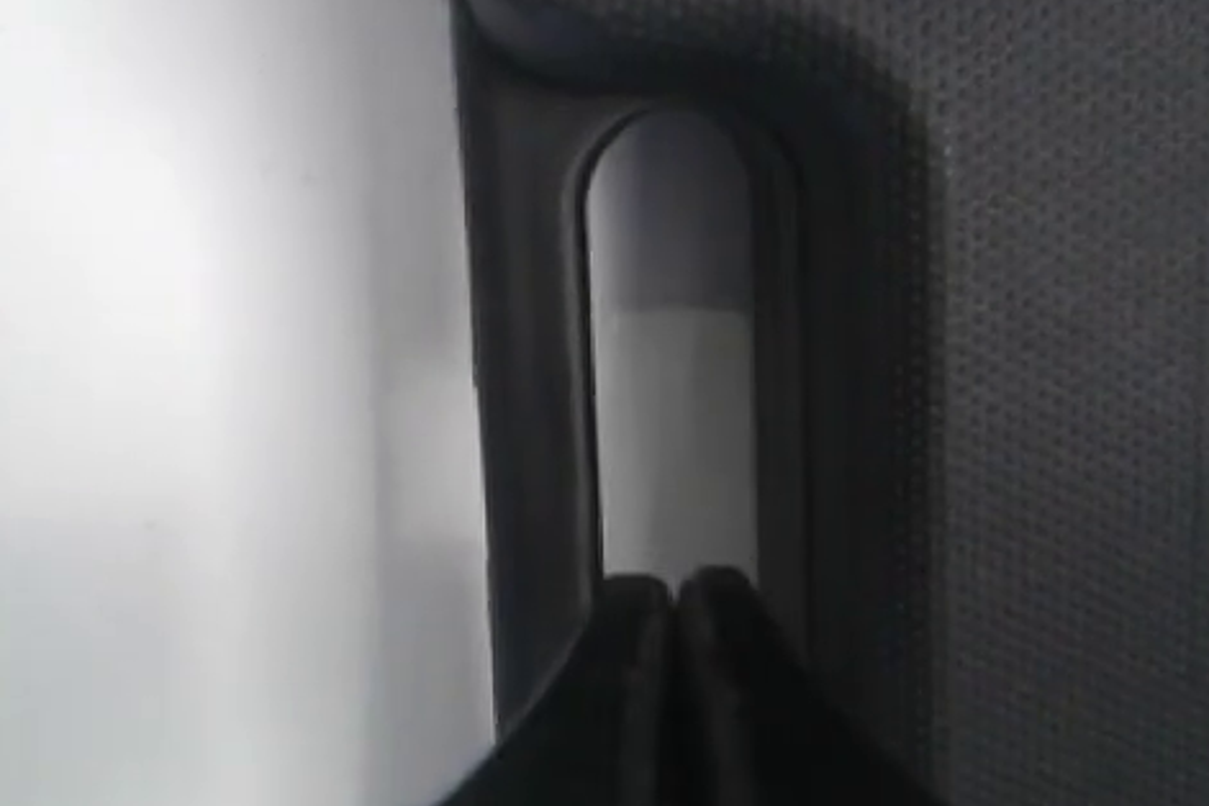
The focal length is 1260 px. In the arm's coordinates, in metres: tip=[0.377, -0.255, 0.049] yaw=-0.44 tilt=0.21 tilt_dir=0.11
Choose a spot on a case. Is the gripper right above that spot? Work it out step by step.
Case: pixel (1130, 334)
Where the gripper would land: (615, 550)
Error right in the picture ~ 0.057 m
Error up in the picture ~ 0.030 m
Picture right, in the arm's axes = (cos(yaw), sin(yaw)) = (cos(-0.44), sin(-0.44)) = (0.905, -0.426)
Picture up, in the arm's axes = (-sin(yaw), cos(yaw)) = (0.426, 0.905)
Move = error right * picture right + error up * picture up = 0.057 * (0.905, -0.426) + 0.030 * (0.426, 0.905) = (0.064, 0.003) m
New position = tip + move = (0.377, -0.255) + (0.064, 0.003) = (0.441, -0.252) m
Distance to move = sqrt(0.064**2 + 0.003**2) = 0.064 m
Lined up (within 0.02 m)? 0.064 >= 0.02, so no
